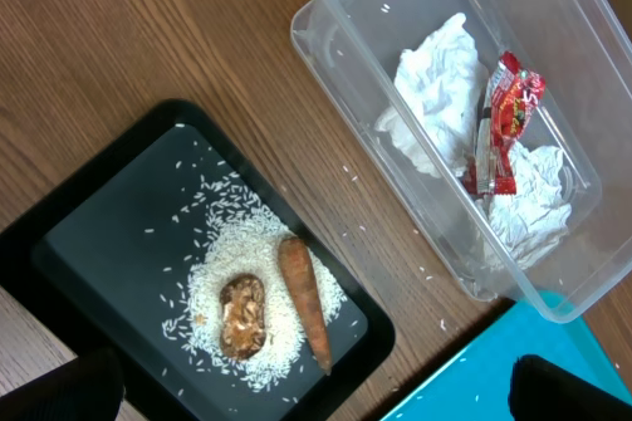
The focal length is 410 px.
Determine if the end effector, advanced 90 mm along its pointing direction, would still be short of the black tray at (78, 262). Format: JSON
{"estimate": true}
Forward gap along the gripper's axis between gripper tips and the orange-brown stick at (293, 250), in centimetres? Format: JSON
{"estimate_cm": 21.7}
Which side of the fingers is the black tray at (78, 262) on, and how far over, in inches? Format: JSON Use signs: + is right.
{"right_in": -7.4}
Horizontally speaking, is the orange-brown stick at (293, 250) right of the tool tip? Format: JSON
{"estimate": false}
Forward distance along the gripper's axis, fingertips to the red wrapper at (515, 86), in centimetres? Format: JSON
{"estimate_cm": 31.8}
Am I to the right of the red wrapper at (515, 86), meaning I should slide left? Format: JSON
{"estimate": false}
